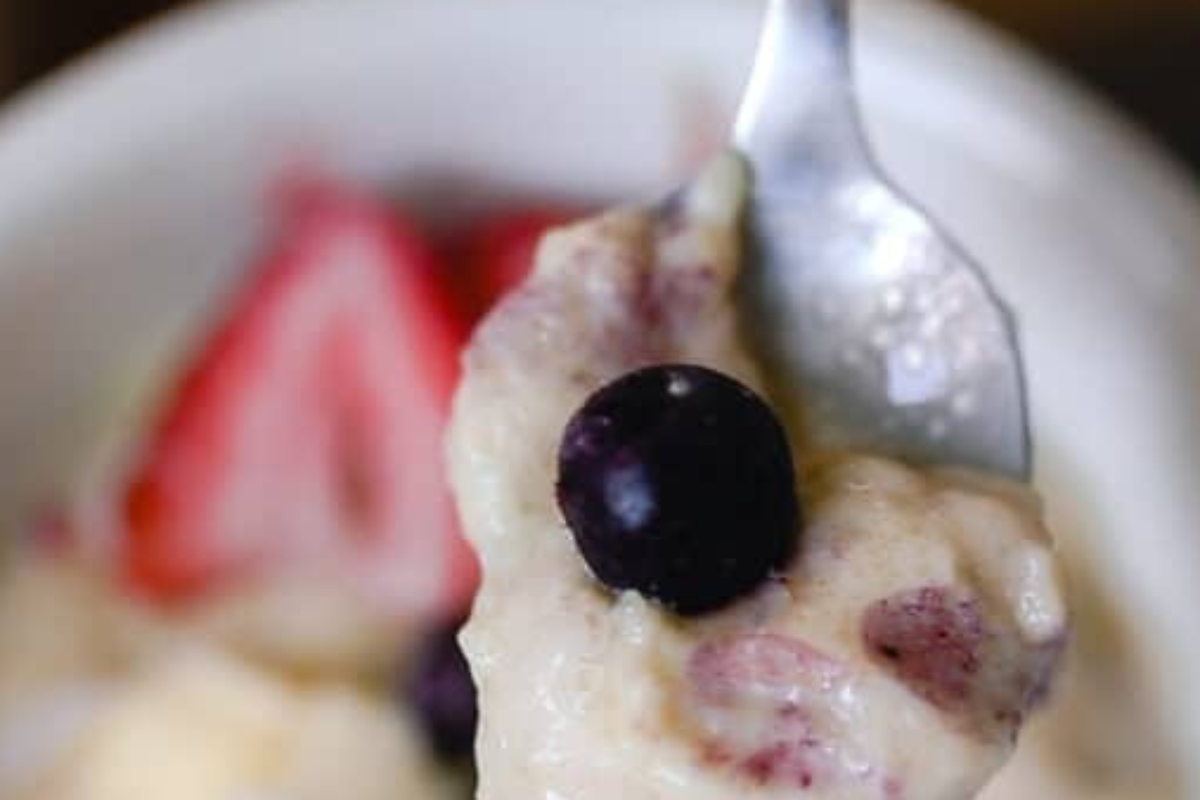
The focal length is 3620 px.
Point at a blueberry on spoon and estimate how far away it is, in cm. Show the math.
Position in the image: (680, 486)
Opposite edges: (592, 394), (765, 581)
Size in pixels = √((765 - 592)² + (581 - 394)²) = 255 px
Physical size ≈ 1.3 cm
Depth = focal length × physical size / size in pixels = 3620 × 1.3 / 255 = 18.5 cm
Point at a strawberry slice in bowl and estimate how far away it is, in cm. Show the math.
Position in the image: (311, 424)
Opposite edges: (259, 578), (384, 204)
Size in pixels = √((384 - 259)² + (578 - 204)²) = 394 px
Physical size ≈ 2.9 cm
Depth = focal length × physical size / size in pixels = 3620 × 2.9 / 394 = 26.6 cm
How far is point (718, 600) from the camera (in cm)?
19.7
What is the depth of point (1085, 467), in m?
0.27
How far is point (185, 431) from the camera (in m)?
0.27
